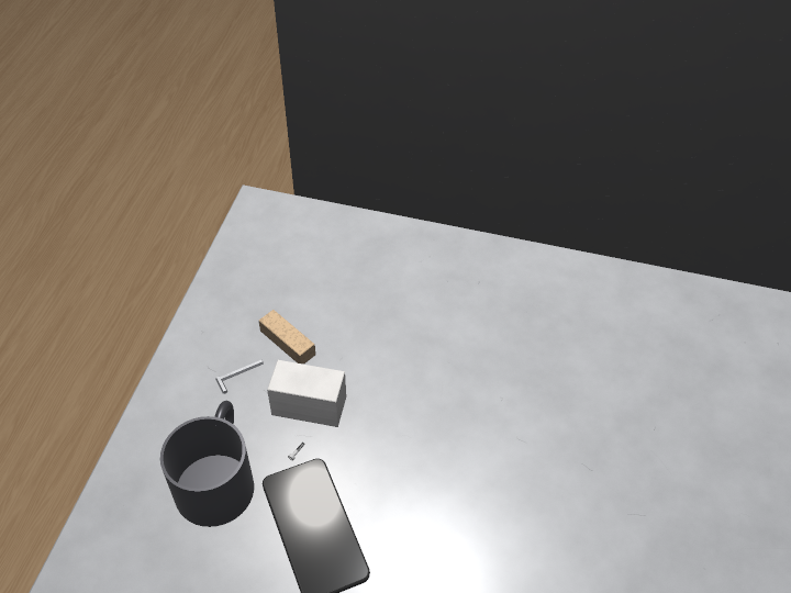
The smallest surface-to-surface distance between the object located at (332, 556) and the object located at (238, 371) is 0.120 m.
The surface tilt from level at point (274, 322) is 1°.
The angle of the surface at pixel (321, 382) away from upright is 90°.
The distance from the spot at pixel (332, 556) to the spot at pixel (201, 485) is 0.159 m.
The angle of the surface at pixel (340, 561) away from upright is 90°.
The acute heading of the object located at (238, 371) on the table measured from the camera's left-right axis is 28°.
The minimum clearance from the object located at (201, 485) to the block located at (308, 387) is 0.039 m.
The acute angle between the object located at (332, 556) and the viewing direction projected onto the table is 23°.
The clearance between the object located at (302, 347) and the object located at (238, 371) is 0.027 m.
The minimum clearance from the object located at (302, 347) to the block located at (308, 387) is 0.030 m.
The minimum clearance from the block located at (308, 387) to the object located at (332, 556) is 0.044 m.
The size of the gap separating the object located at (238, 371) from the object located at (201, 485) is 0.052 m.
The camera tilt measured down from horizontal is 51°.
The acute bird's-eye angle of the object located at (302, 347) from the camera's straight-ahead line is 46°.
